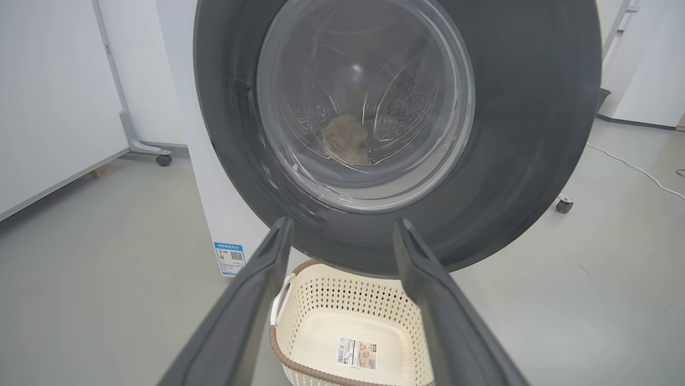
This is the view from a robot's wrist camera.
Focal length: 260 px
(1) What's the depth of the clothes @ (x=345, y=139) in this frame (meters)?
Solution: 0.480
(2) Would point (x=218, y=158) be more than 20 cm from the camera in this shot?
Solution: yes
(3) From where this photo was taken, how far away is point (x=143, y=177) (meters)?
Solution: 1.135
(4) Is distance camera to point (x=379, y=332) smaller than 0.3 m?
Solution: no
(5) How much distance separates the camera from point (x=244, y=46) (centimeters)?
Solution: 36.5
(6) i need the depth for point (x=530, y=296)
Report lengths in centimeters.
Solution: 68.2
